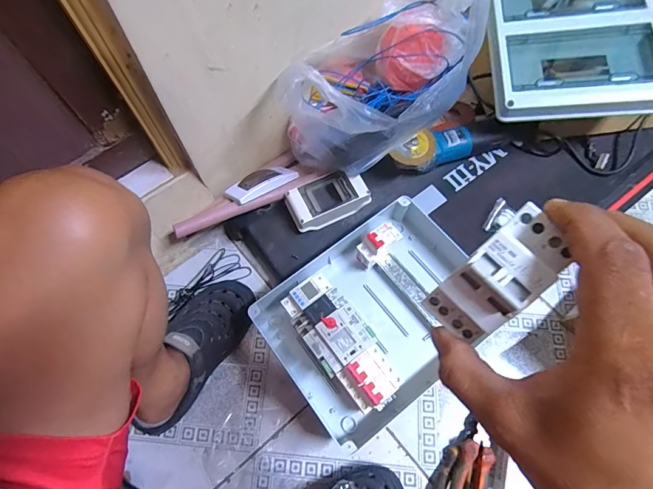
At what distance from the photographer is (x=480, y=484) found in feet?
1.99

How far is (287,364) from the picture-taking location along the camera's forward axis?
648 mm

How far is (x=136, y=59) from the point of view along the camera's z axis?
0.46 meters

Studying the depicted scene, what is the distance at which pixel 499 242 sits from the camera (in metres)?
0.20

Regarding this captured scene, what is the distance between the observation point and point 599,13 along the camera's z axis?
703mm

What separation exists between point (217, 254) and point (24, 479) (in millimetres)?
503

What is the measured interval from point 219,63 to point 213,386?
1.818ft

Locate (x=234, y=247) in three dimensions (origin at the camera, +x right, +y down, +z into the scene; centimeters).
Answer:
(-19.9, 0.6, 79.9)

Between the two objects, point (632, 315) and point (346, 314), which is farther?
point (346, 314)

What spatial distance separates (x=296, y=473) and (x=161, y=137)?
0.61m

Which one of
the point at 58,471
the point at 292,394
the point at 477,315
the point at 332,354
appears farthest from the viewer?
the point at 292,394

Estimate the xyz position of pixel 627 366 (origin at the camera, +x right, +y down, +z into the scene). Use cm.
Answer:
(11.6, 4.7, 15.0)

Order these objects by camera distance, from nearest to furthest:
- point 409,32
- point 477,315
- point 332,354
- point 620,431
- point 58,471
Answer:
point 620,431 < point 477,315 < point 58,471 < point 332,354 < point 409,32

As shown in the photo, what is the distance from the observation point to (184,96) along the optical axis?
544 millimetres

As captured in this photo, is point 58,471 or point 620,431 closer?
point 620,431

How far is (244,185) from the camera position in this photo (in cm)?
71.7

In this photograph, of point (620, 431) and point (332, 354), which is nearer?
point (620, 431)

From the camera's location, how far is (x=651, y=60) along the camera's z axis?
2.206ft

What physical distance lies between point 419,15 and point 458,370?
2.052 ft

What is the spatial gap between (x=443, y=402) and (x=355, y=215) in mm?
385

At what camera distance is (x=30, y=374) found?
27.9 centimetres

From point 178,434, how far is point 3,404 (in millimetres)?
444

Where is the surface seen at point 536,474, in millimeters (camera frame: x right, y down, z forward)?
(93, 103, 172)
